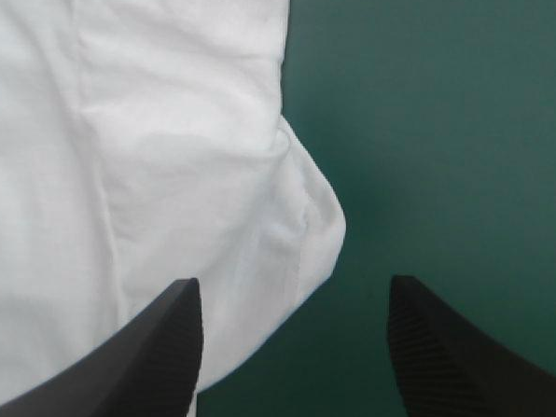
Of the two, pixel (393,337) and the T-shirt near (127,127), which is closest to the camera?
I'd say pixel (393,337).
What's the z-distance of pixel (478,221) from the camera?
The camera is 0.207 meters from pixel (478,221).
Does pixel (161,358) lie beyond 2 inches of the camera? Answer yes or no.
yes
